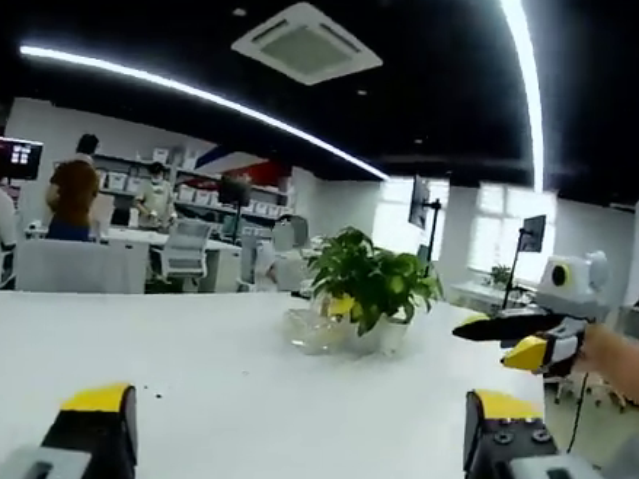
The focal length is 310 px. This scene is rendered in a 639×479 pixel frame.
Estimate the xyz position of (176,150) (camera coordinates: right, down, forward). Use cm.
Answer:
(-252.8, -161.2, 491.1)

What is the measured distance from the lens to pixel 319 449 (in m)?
0.372

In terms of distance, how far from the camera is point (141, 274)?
95.08 inches

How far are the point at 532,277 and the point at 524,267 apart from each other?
22.6 centimetres

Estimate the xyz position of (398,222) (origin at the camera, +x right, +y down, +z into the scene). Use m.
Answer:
(1.524, -0.343, 5.822)

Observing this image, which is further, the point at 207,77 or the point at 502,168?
the point at 502,168

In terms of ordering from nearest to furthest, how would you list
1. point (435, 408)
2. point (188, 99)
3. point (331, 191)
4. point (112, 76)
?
point (435, 408) < point (112, 76) < point (188, 99) < point (331, 191)

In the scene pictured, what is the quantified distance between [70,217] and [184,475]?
2.185 meters

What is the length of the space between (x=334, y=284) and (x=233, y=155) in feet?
18.433

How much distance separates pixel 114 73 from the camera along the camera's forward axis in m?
3.132

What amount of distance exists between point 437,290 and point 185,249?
8.080 ft

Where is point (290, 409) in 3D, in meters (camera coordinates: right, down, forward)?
(-0.048, 0.293, 0.470)

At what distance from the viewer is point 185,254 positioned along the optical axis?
2.692 m

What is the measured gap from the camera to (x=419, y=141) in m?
4.473

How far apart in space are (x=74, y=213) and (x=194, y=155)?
3801 millimetres

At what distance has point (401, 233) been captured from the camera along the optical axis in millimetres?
5729

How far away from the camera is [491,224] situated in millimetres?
5154

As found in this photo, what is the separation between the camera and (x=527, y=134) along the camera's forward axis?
3.164 metres

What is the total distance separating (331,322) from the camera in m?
0.783

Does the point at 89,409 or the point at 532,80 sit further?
the point at 532,80

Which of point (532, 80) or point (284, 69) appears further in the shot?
point (284, 69)

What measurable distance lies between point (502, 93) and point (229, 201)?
12.362 feet

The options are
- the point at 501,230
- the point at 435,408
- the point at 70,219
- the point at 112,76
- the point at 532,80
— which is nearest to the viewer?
the point at 435,408
